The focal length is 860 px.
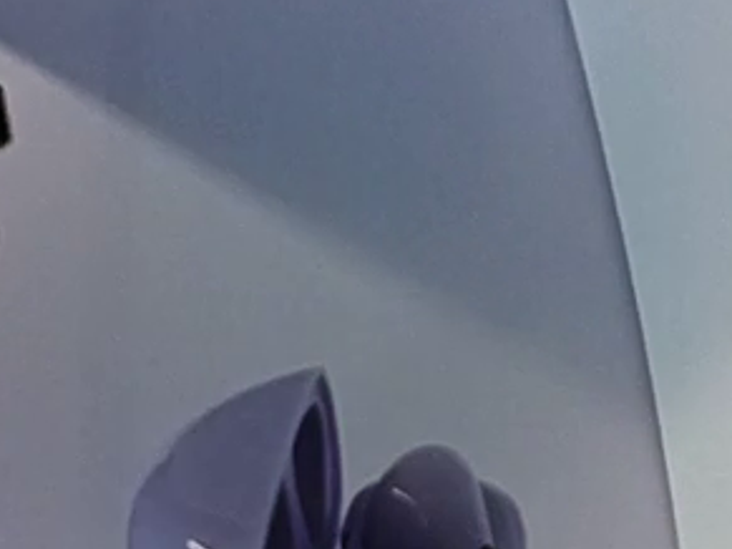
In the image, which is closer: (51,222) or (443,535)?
(443,535)

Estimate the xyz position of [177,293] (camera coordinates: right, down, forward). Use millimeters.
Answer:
(-175, 17, 784)

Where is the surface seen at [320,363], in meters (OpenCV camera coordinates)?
(-0.040, 0.079, 0.754)

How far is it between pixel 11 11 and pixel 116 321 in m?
0.438

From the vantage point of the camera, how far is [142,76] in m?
0.889

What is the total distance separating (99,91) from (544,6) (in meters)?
0.500

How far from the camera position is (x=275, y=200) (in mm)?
822

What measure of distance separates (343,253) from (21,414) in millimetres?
336

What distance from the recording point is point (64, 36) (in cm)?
91.7

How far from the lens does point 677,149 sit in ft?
2.051

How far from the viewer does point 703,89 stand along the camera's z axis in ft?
1.864

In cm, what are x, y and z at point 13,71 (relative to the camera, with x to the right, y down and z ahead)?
(-40.1, -22.8, 89.9)

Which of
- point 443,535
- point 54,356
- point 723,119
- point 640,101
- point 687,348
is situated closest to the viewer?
point 443,535

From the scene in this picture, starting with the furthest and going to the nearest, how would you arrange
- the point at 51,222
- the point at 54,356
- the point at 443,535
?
the point at 51,222, the point at 54,356, the point at 443,535

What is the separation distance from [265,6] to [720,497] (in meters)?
0.688

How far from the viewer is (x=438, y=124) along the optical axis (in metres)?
0.853

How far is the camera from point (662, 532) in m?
0.682

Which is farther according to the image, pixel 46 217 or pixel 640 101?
pixel 46 217

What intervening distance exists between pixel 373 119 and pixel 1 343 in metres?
0.428

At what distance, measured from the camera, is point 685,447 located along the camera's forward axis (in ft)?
2.123

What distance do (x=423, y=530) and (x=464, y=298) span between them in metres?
0.697

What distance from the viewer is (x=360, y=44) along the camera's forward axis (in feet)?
2.944

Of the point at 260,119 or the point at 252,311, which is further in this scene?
the point at 260,119
